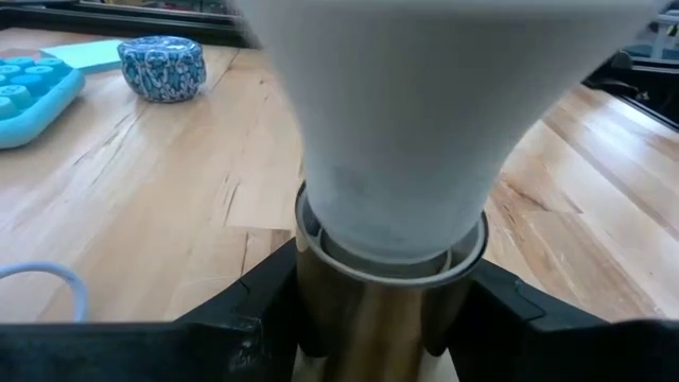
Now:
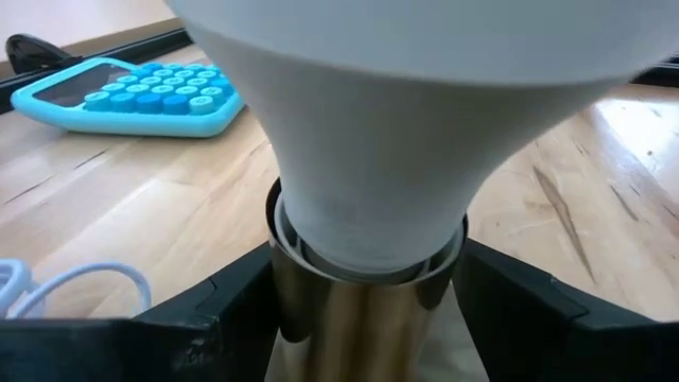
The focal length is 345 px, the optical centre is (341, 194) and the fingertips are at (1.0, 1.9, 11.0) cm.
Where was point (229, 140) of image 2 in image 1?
[47, 148]
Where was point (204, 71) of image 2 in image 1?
[2, 66]
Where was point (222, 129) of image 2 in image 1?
[35, 135]
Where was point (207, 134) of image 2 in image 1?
[11, 143]
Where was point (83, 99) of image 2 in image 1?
out of view
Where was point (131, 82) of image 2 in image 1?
out of view
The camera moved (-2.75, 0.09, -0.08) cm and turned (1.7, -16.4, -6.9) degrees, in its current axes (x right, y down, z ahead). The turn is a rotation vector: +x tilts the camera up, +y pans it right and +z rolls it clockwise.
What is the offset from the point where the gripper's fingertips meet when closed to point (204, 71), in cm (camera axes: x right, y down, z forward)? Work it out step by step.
Same point in image 1: (2, 66)
Lens distortion: small
Corrected for the turn = (2, 66) rotated by (-1.7, 16.4, 6.9) degrees = (171, 73)
Shift in x = 171 - 204 = -33 px
Pixels from centre = 171 - 341 = -170 px
Depth = (focal length · move right - pixels from centre · move ahead) / shift = (345 · (-2.75) - (-170) · (-0.08)) / (-33) = (-948.75 - 13.6) / (-33) = -962.35 / (-33) = 29.2 cm
Right of the camera ≈ -11.8 cm
Down from the camera ≈ -10.5 cm
From the fingertips = (right, down, depth) - fingertips = (-11.8, -10.5, 29.2) - (1.0, 1.9, 11.0) = (-12.8, -12.4, 18.2) cm
Would the fingertips close on that exact spot? no
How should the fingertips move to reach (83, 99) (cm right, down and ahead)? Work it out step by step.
Same point in image 1: out of view, so can't triangulate
Depth ≈ 25.0 cm
Right of the camera ≈ -19.0 cm
Down from the camera ≈ -7.0 cm
From the fingertips = (right, down, depth) - fingertips = (-19.0, -7.0, 25.0) - (1.0, 1.9, 11.0) = (-20.0, -8.9, 14.0) cm
Would the fingertips close on that exact spot? no
